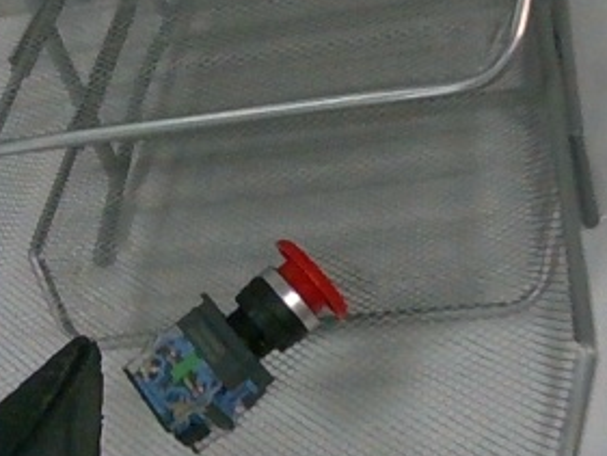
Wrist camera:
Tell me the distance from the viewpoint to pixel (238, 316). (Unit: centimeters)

31.4 centimeters

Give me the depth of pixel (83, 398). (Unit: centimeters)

9.7 centimeters

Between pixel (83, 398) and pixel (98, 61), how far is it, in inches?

17.0 inches

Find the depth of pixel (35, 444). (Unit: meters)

0.084 meters

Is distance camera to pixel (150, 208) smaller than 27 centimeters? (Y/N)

N

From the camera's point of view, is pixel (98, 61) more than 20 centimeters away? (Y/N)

Y

